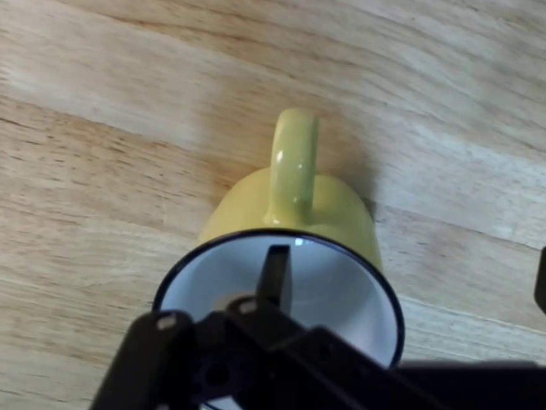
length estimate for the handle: 0.04 m
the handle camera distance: 0.16 m
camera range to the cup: 0.16 m
